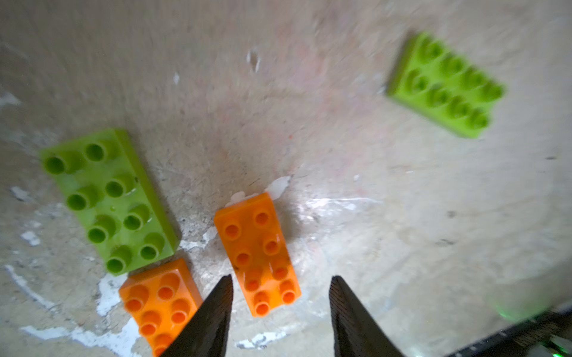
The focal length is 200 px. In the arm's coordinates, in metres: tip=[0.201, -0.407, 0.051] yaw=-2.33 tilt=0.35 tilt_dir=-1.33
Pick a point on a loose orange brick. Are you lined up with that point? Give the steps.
Loose orange brick: pixel (258, 253)
Going straight down, the gripper lands at: (278, 267)
Gap right in the image ≈ -0.011 m
Gap up in the image ≈ 0.010 m
Image right, in the arm's axes = (cos(yaw), sin(yaw)) = (cos(-2.33), sin(-2.33)) = (-0.688, -0.725)
Image up, in the arm's axes = (-sin(yaw), cos(yaw)) = (0.725, -0.688)
Move = gap right * image right + gap up * image up = -0.011 * (-0.688, -0.725) + 0.010 * (0.725, -0.688) = (0.015, 0.001) m
Target = tip + move = (0.201, -0.407) + (0.015, 0.001) = (0.216, -0.406) m
Distance to move = sqrt(0.015^2 + 0.001^2) = 0.015 m
Lined up (within 0.02 m)? 0.015 < 0.02, so yes
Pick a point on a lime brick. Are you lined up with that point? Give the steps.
Lime brick: pixel (107, 200)
Going straight down, the gripper lands at: (278, 267)
Gap right in the image ≈ -0.080 m
Gap up in the image ≈ 0.040 m
Image right, in the arm's axes = (cos(yaw), sin(yaw)) = (cos(-2.33), sin(-2.33)) = (-0.688, -0.725)
Image up, in the arm's axes = (-sin(yaw), cos(yaw)) = (0.725, -0.688)
Move = gap right * image right + gap up * image up = -0.080 * (-0.688, -0.725) + 0.040 * (0.725, -0.688) = (0.084, 0.030) m
Target = tip + move = (0.201, -0.407) + (0.084, 0.030) = (0.285, -0.377) m
Distance to move = sqrt(0.084^2 + 0.030^2) = 0.089 m
Lined up (within 0.02 m)? 0.089 >= 0.02, so no
